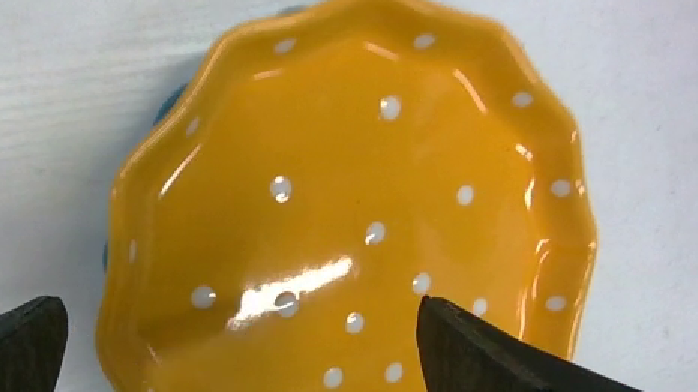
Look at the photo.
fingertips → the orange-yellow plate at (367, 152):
0.081 metres
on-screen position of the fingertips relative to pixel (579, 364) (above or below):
above
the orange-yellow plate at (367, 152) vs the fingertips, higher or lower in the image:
higher
